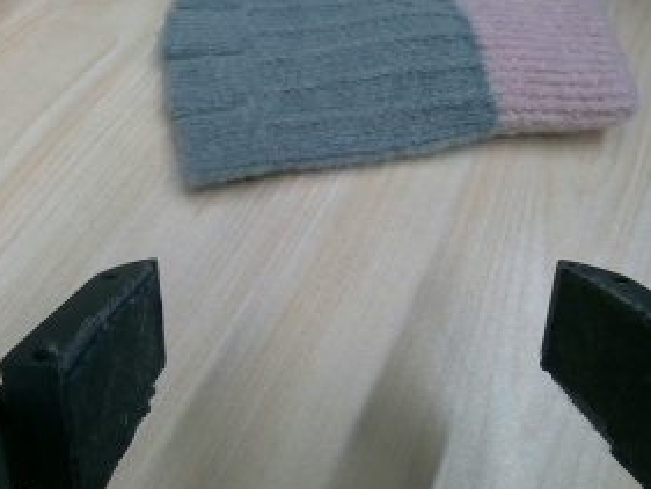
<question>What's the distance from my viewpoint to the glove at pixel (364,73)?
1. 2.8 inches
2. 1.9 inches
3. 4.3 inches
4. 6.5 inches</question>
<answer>4</answer>
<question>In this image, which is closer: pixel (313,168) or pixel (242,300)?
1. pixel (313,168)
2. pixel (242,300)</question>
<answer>2</answer>
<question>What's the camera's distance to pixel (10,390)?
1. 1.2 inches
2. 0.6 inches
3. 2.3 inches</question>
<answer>3</answer>
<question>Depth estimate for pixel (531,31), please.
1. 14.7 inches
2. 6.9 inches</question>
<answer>2</answer>
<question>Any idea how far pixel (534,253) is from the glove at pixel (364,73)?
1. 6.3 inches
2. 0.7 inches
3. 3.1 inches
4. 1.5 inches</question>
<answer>3</answer>
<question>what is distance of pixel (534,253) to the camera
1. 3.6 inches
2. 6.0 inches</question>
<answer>2</answer>
